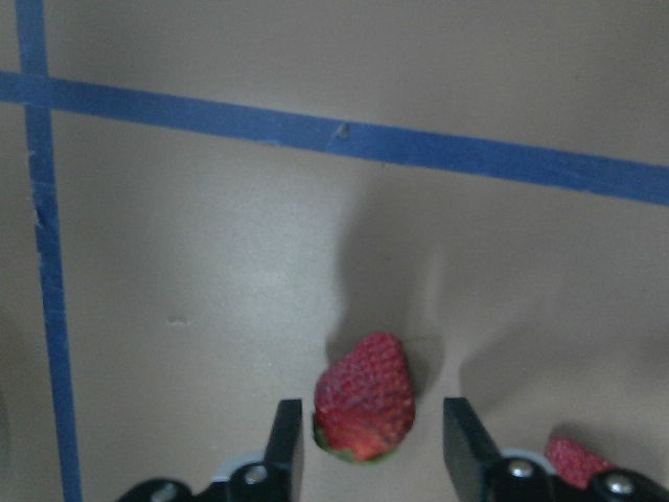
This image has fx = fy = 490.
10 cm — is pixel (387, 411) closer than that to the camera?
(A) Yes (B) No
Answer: B
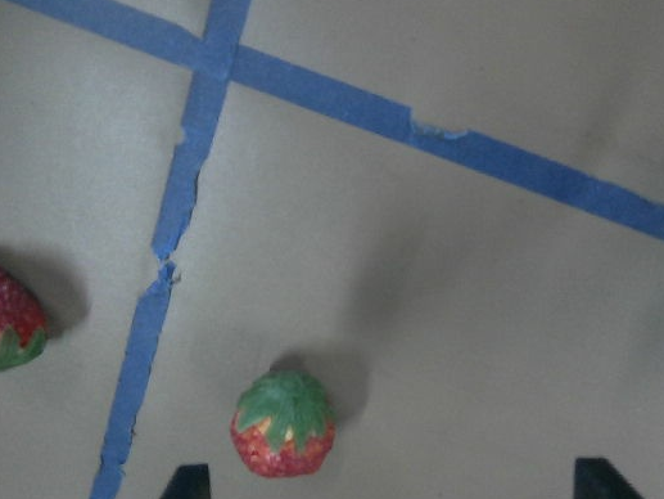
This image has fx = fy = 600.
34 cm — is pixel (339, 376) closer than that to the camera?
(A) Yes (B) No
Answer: A
